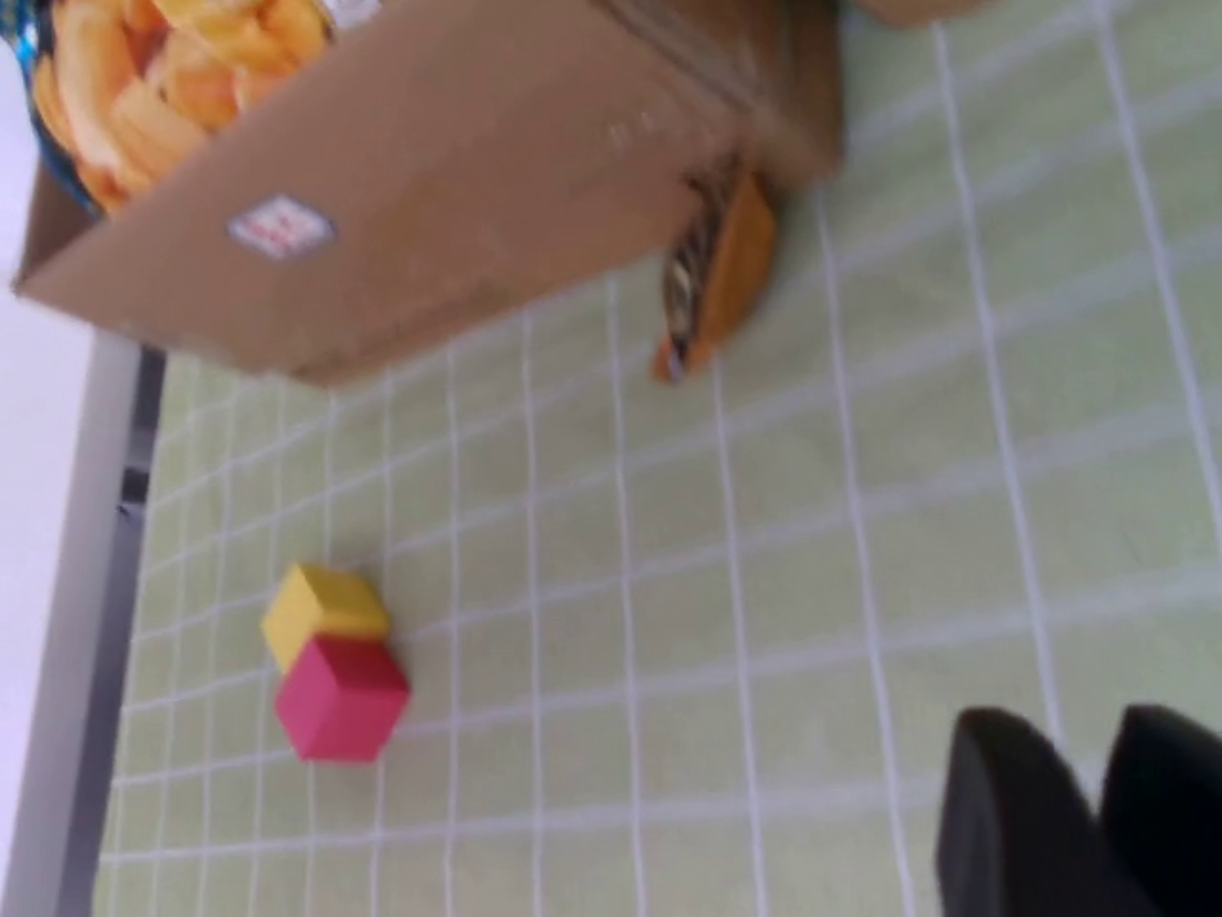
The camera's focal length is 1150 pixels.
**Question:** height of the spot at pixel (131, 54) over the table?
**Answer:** Its height is 0.170 m.

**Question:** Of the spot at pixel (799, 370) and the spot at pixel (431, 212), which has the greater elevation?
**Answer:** It's the spot at pixel (431, 212).

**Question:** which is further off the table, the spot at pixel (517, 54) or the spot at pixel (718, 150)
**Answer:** It's the spot at pixel (517, 54).

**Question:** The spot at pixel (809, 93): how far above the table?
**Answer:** It's 0.018 m up.

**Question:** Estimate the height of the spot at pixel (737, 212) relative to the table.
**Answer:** It's 0.031 m up.

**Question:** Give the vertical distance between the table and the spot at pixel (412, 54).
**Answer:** It's 0.130 m up.

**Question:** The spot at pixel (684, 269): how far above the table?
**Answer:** It's 0.036 m up.

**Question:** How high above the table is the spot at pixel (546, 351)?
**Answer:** It's 0.000 m up.

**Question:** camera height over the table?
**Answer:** The camera is at 0.297 m.

